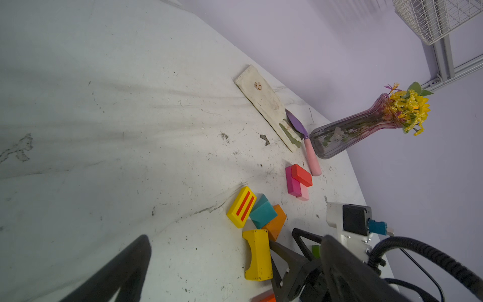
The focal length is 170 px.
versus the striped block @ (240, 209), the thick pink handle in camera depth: farther
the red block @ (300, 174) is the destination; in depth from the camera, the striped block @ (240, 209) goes farther
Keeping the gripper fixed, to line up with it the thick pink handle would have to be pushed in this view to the left.
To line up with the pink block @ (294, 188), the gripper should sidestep right.
